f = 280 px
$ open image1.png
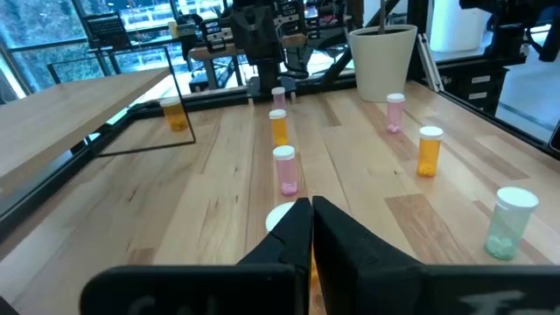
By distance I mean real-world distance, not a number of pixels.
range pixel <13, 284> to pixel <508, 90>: 384 centimetres
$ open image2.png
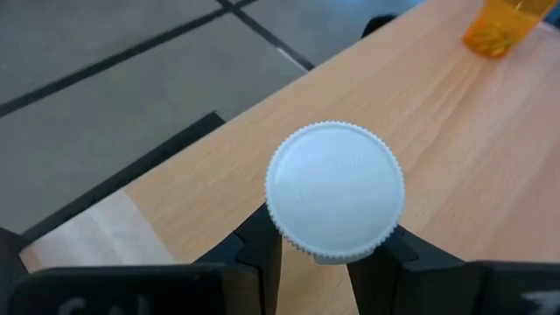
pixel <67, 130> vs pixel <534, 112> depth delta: 104 centimetres
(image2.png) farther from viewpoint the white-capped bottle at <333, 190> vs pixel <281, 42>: pixel <281, 42>
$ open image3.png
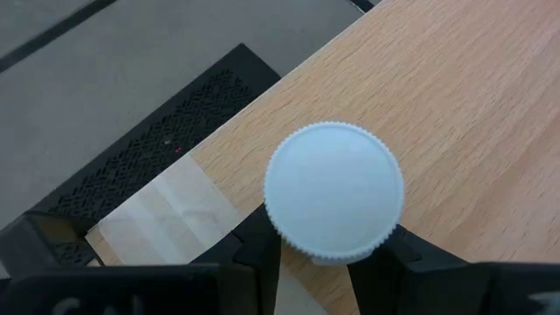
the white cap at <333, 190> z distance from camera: 6 centimetres
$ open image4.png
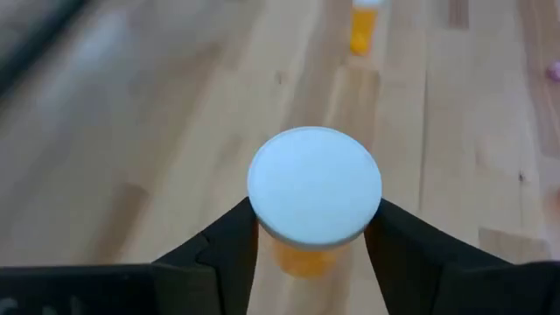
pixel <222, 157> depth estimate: 26 centimetres
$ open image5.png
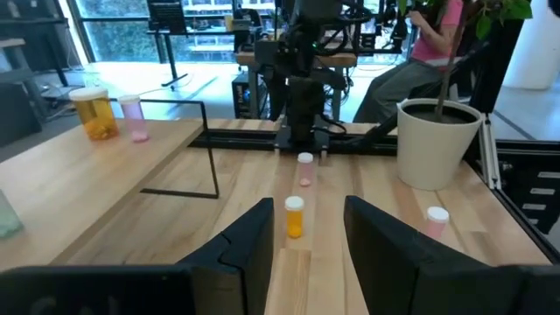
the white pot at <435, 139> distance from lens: 47 centimetres
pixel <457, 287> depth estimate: 5 centimetres
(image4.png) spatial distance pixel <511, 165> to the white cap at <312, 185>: 23 centimetres
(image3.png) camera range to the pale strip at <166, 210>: 11 centimetres
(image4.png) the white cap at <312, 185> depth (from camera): 9 centimetres
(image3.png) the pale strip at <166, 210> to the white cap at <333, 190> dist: 7 centimetres
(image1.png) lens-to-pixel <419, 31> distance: 67 centimetres
